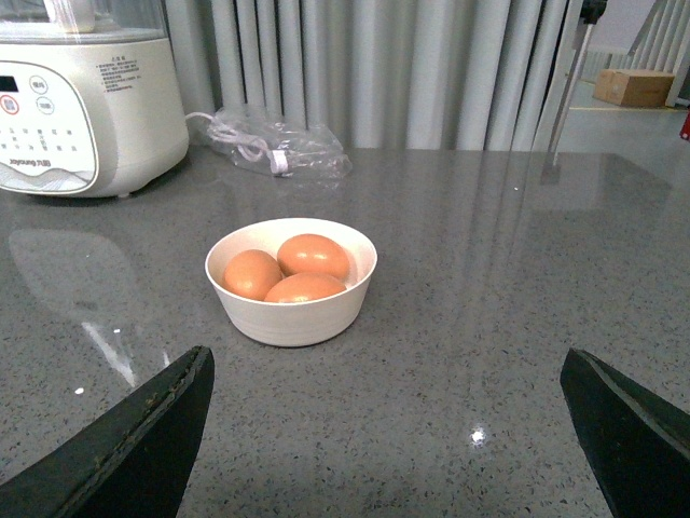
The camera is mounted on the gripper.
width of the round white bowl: 106 millimeters
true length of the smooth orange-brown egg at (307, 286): 48 millimeters
